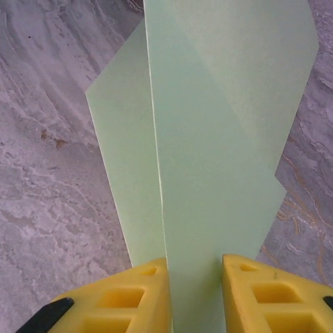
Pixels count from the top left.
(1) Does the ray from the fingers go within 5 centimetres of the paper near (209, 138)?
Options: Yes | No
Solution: Yes
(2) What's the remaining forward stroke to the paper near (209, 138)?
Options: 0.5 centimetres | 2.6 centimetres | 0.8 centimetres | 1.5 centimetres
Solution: 2.6 centimetres
